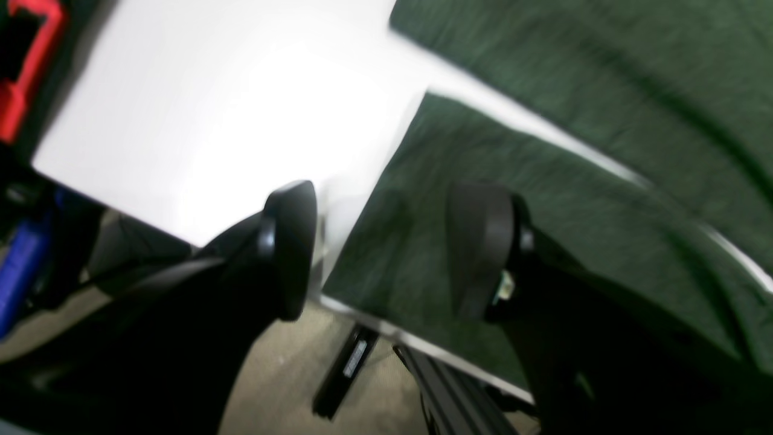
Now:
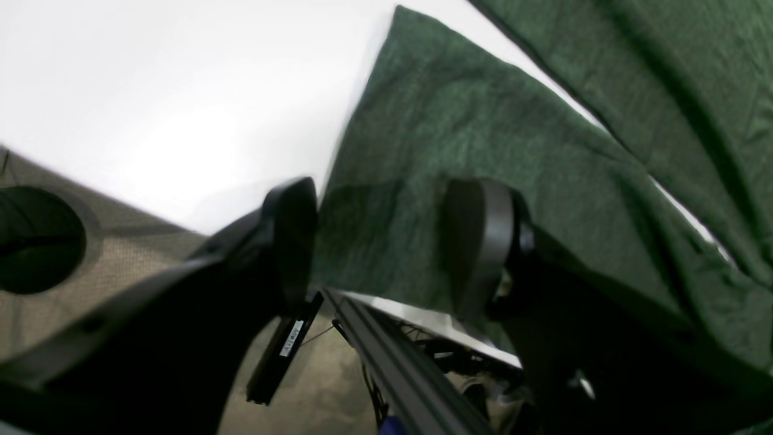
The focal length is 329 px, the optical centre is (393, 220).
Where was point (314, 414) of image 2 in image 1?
out of view
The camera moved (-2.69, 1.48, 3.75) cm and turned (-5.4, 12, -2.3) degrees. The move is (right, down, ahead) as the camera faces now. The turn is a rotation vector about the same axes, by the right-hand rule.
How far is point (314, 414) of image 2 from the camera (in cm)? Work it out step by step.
In image 1: out of view, so can't triangulate
Estimated depth ≈ 98.8 cm
